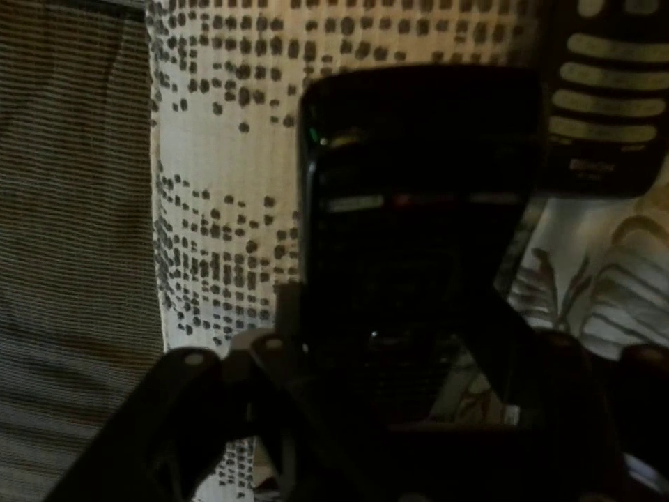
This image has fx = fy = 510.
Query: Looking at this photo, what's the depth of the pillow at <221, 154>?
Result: 22.0 centimetres
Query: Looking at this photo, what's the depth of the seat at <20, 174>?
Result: 40.0 centimetres
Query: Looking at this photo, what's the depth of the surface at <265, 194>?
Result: 21.9 centimetres
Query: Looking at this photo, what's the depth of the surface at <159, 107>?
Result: 23.9 centimetres
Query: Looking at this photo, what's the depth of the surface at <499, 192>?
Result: 11.0 centimetres
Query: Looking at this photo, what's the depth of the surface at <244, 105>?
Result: 20.8 centimetres
